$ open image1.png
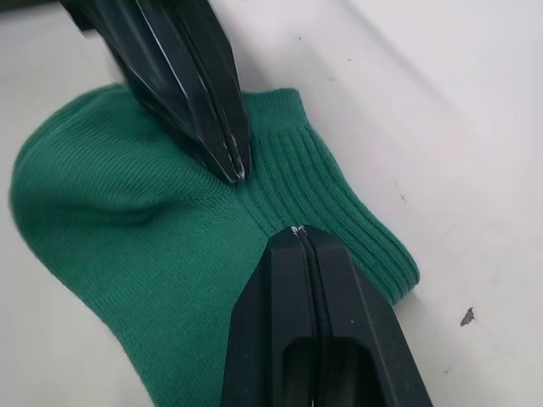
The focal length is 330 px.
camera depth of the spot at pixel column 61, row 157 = 0.095 meters
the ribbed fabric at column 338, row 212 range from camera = 0.107 meters
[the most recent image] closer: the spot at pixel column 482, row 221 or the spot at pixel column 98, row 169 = The spot at pixel column 98, row 169
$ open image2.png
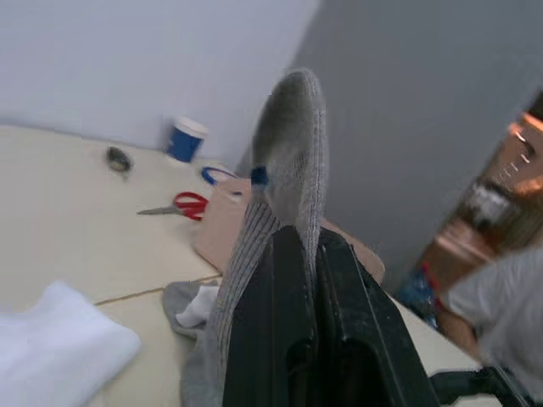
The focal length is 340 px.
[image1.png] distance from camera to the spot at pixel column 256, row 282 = 0.070 meters
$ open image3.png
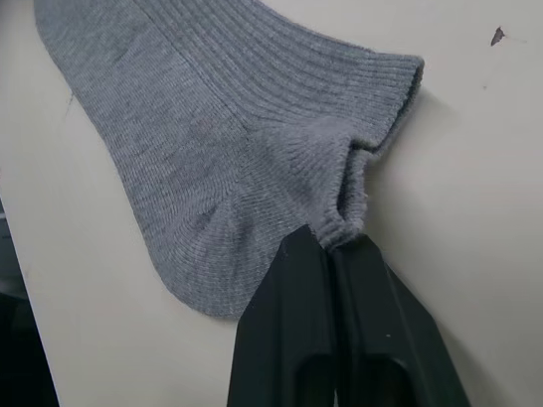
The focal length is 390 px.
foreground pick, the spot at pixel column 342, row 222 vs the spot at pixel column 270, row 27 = The spot at pixel column 342, row 222
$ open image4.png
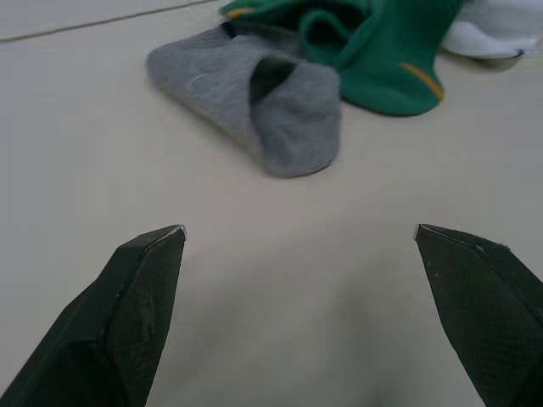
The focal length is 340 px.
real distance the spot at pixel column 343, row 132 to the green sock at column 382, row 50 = 0.069 meters
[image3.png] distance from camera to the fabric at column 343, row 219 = 0.084 meters
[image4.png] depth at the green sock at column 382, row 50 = 0.213 meters
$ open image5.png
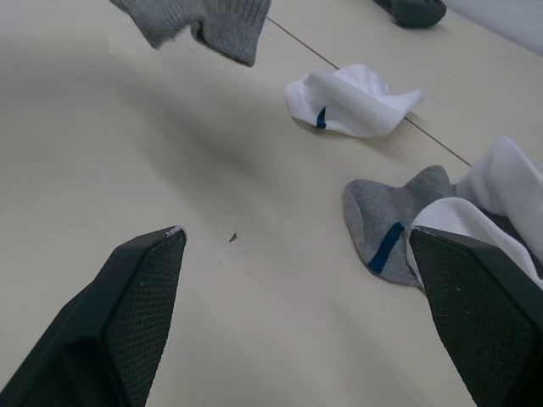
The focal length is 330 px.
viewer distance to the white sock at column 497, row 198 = 0.209 meters
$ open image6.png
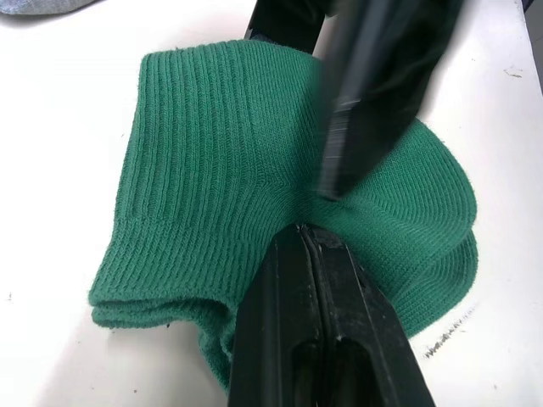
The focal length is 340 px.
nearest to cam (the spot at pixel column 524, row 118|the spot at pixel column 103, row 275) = The spot at pixel column 103, row 275
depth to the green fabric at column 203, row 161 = 0.093 meters
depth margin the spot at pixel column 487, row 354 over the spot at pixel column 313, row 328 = 0.030 meters
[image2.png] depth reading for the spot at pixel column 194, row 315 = 0.300 meters
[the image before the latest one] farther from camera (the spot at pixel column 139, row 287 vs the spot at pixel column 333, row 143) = The spot at pixel column 333, row 143
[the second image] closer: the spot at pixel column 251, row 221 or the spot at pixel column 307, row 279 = The spot at pixel column 307, row 279
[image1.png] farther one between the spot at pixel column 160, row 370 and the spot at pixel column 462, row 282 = The spot at pixel column 462, row 282
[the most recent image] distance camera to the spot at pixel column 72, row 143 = 0.124 meters
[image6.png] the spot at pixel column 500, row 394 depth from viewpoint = 0.082 meters
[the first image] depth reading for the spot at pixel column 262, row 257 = 0.078 meters
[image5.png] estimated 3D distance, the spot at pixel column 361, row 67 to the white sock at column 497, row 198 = 0.191 meters
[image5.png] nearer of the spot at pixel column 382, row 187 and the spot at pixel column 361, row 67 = The spot at pixel column 382, row 187
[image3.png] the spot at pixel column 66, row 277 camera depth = 0.122 meters
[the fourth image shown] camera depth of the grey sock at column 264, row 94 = 0.185 meters
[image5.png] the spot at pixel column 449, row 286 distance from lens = 0.082 meters
